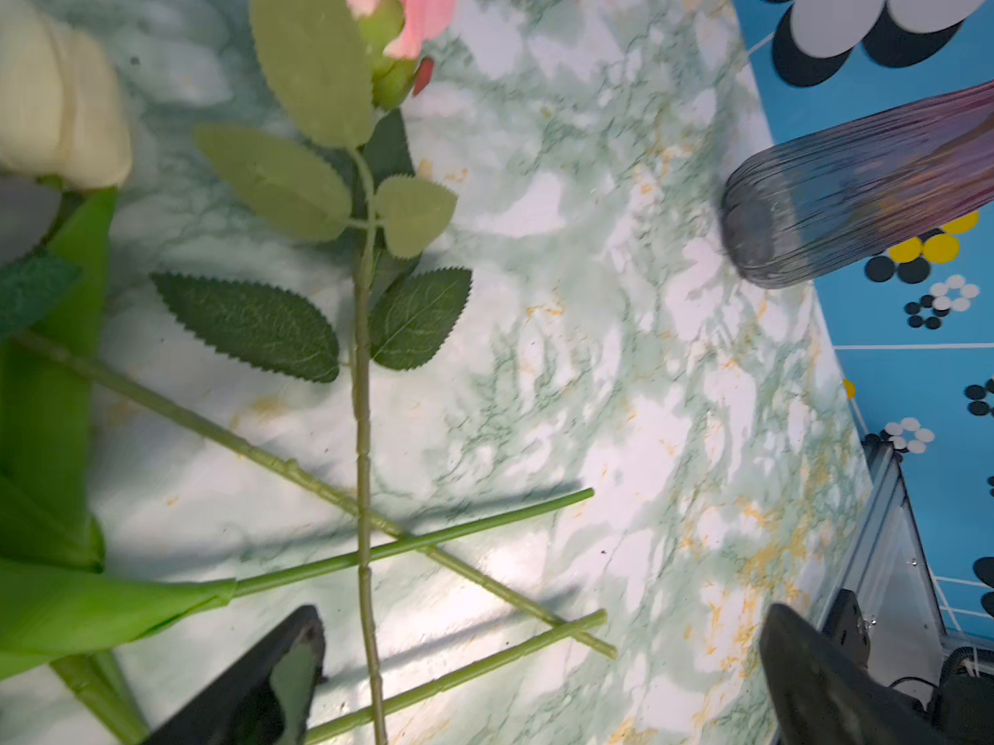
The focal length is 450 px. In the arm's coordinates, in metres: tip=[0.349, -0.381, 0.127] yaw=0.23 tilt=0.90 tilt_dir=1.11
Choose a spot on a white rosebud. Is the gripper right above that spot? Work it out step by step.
White rosebud: pixel (30, 109)
Spot straight below the gripper: (376, 557)
Error right in the picture ≈ -0.100 m
Error up in the picture ≈ 0.111 m
Picture right, in the arm's axes = (cos(yaw), sin(yaw)) = (cos(0.23), sin(0.23)) = (0.974, 0.228)
Picture up, in the arm's axes = (-sin(yaw), cos(yaw)) = (-0.228, 0.974)
Move = error right × picture right + error up × picture up = -0.100 × (0.974, 0.228) + 0.111 × (-0.228, 0.974) = (-0.123, 0.085) m
New position = tip + move = (0.349, -0.381) + (-0.123, 0.085) = (0.226, -0.296) m
Distance to move = √((-0.123)² + 0.085²) = 0.150 m
Lined up (within 0.02 m)? 0.150 ≥ 0.02, so no
